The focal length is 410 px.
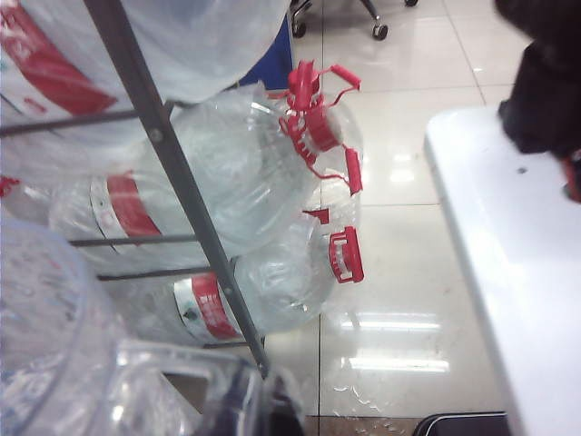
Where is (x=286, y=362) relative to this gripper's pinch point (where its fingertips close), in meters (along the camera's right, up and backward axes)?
(-0.018, -0.296, -0.865)

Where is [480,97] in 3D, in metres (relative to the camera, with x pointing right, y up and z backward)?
(0.661, 0.441, -1.502)

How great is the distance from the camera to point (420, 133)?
4.613 ft

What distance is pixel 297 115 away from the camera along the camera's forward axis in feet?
1.897

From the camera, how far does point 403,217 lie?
3.916 ft

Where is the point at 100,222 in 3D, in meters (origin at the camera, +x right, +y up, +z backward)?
(-0.298, -0.006, -0.624)

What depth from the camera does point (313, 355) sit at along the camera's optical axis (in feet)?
3.167

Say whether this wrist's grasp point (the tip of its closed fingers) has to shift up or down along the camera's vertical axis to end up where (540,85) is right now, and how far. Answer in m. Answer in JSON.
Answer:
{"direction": "up", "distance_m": 0.124}

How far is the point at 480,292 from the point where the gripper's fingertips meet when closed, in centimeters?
19.4

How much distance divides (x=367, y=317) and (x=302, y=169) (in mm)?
551

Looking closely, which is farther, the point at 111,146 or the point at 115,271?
the point at 115,271

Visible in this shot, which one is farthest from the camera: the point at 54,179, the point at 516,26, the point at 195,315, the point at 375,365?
the point at 375,365

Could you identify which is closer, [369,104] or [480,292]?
[480,292]

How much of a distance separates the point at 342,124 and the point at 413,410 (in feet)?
2.059

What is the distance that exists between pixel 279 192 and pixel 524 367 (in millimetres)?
407

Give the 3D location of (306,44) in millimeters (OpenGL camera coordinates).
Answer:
(36, 779, -1839)

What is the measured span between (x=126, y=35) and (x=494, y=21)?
1952 millimetres

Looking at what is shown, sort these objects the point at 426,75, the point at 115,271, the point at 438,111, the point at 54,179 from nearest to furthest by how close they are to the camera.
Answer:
the point at 54,179
the point at 115,271
the point at 438,111
the point at 426,75

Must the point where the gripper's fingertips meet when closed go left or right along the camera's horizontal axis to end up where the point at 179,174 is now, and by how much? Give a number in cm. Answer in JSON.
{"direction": "left", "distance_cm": 11.9}

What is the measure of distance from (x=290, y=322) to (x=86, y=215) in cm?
40.7

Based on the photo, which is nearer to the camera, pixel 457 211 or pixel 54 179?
pixel 457 211

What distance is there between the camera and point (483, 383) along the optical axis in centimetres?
89.3

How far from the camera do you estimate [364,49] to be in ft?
5.807

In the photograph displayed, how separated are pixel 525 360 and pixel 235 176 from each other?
40.8 centimetres

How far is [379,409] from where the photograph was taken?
2.890ft

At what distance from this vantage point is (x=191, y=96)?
0.440 m

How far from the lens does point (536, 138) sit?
298mm
